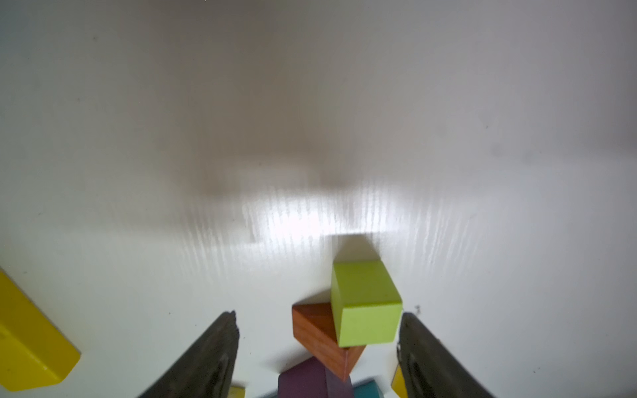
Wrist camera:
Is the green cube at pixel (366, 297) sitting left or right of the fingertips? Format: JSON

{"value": "right"}

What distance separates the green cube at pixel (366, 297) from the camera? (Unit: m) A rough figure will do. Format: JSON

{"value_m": 0.11}

